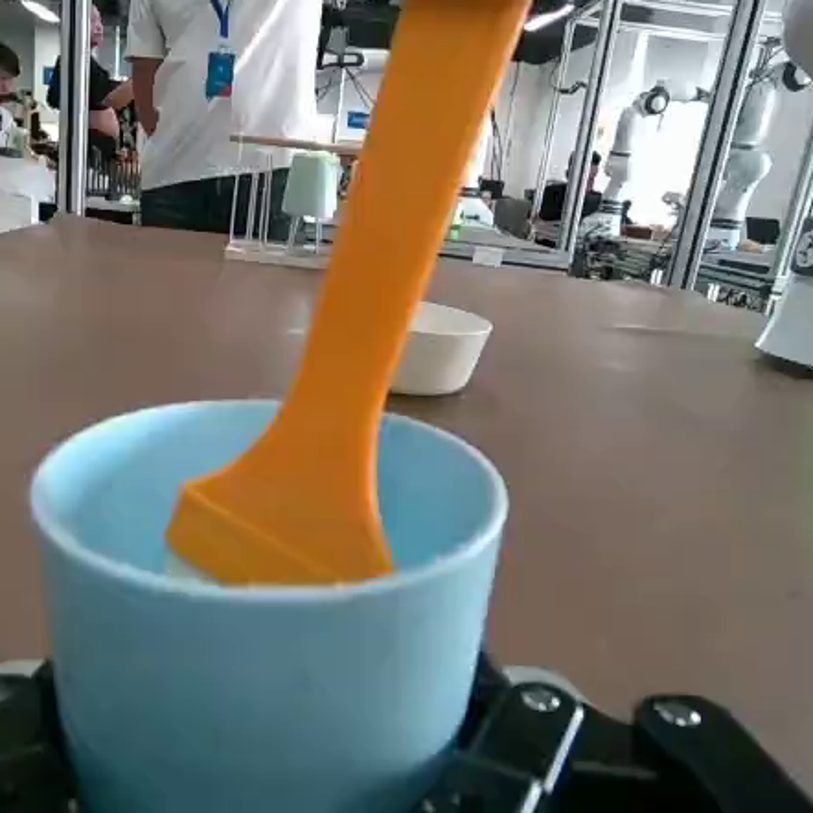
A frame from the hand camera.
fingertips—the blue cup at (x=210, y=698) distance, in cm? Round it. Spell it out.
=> eight centimetres
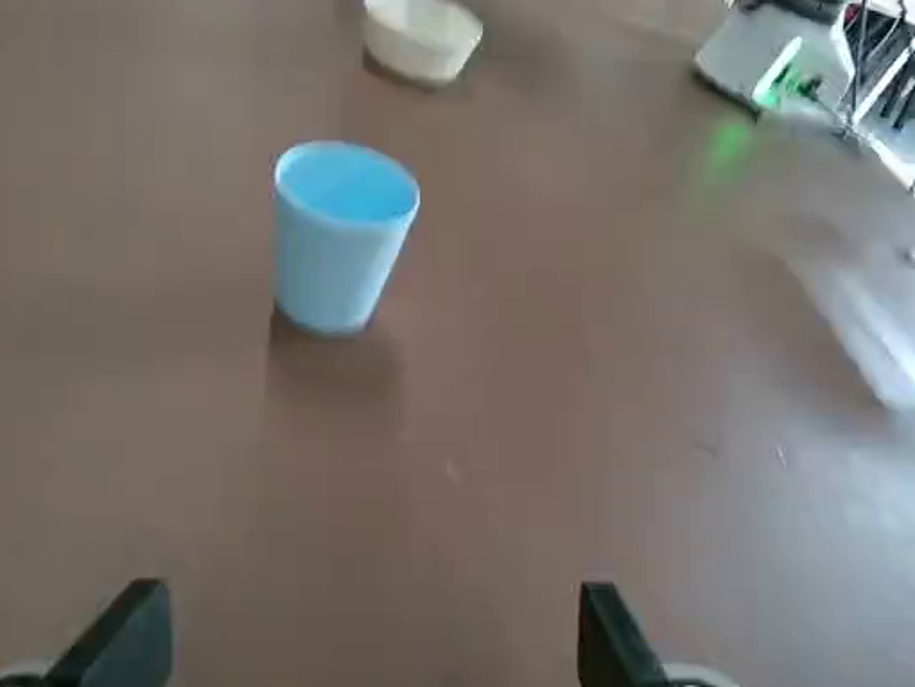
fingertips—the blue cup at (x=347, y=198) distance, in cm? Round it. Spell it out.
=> twenty-nine centimetres
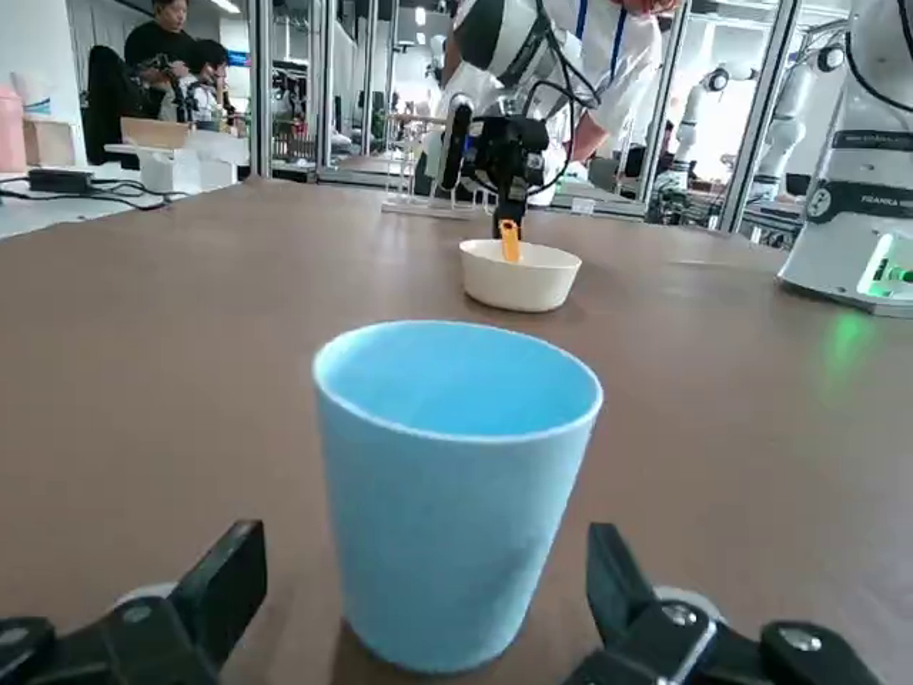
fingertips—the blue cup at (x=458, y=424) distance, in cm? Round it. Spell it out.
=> four centimetres
